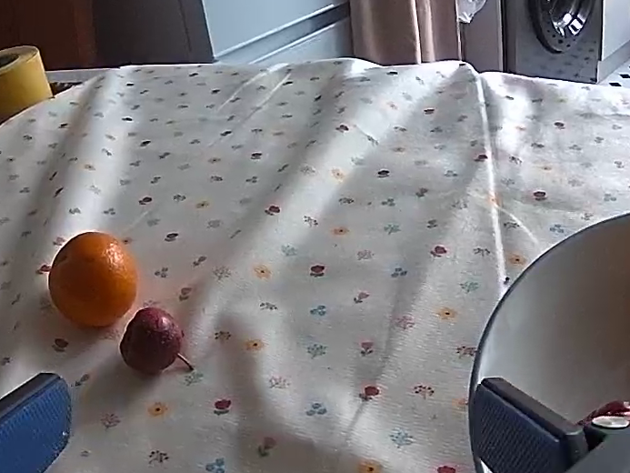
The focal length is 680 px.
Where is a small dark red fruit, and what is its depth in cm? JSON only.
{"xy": [151, 341], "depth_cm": 26.1}
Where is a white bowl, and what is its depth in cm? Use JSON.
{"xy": [540, 294], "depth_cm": 22.3}
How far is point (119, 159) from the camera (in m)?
0.437
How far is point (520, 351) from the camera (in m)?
0.209
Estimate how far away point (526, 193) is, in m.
0.333
